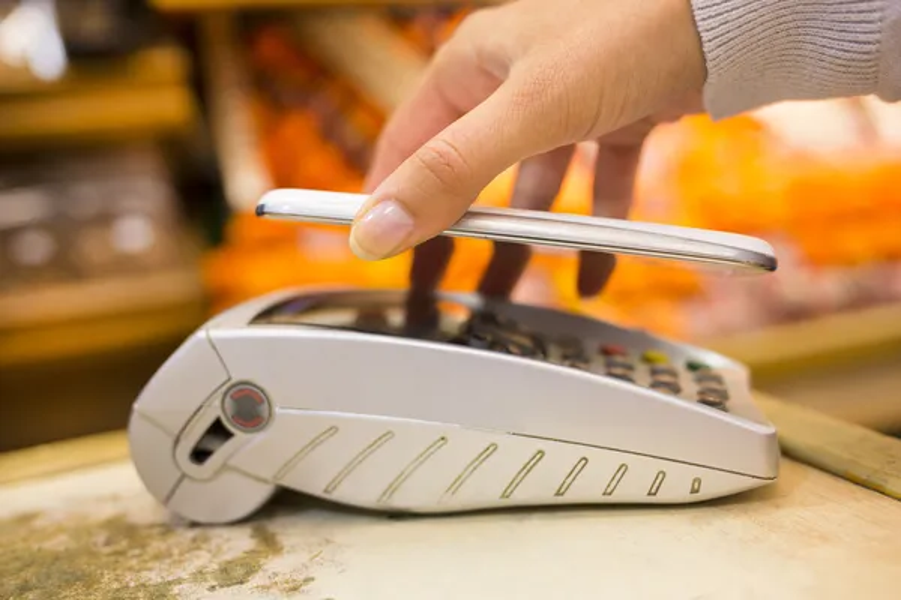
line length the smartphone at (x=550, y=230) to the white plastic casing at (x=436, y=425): 0.063m
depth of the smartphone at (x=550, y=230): 0.355m
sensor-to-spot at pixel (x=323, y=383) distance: 0.377m
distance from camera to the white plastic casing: 0.374m
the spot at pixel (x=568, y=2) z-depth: 0.386m
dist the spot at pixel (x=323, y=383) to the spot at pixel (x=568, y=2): 0.126m
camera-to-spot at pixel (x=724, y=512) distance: 0.368m
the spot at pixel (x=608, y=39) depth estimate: 0.367m
